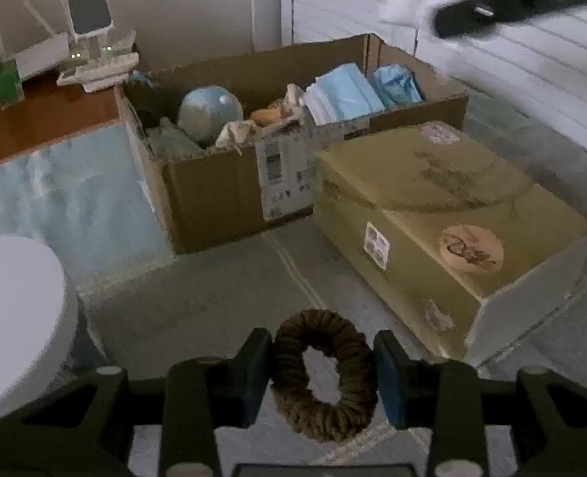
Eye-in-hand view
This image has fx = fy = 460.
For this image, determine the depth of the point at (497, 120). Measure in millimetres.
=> 392mm or so.
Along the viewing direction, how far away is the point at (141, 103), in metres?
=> 0.329m from the camera.
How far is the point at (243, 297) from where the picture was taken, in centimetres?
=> Roughly 25.0cm from the viewpoint.
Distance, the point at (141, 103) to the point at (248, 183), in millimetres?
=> ~136mm
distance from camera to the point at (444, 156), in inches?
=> Somewhere near 9.5in.
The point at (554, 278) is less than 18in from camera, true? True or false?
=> true
